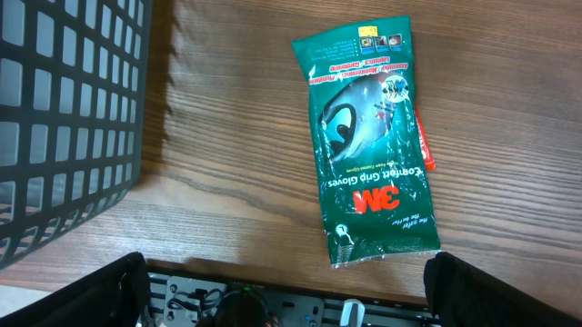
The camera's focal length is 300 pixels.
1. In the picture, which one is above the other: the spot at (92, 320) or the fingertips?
The fingertips.
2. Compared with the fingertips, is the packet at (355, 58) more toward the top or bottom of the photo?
Top.
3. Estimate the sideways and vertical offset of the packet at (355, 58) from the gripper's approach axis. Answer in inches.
Right 2.9 in, then up 1.3 in.
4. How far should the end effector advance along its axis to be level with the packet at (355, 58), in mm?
Approx. 288 mm.
